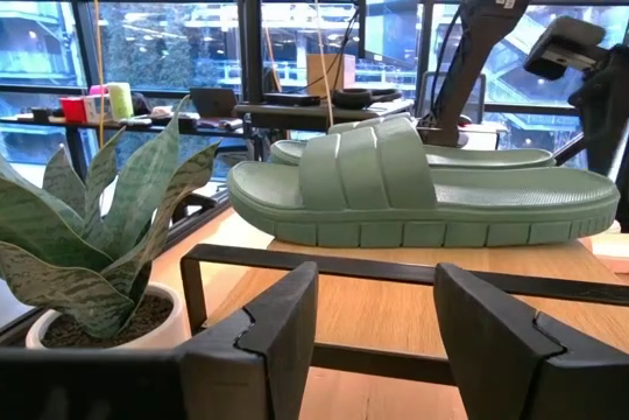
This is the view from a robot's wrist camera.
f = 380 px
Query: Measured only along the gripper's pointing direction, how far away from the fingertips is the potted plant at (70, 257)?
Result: Estimated 102 mm.
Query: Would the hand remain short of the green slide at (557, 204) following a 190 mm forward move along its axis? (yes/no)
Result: No.
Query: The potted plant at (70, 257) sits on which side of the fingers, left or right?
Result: Easy: left.
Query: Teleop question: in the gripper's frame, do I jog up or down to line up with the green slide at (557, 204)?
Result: The gripper should go down.
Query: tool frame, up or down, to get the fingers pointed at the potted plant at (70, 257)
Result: Shift down.
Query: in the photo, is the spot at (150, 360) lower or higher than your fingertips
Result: The spot at (150, 360) is lower in the photo.
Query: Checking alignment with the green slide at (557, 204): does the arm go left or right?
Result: Right!
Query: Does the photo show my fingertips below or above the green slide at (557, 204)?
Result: The fingertips appear below the green slide at (557, 204) in the photo.
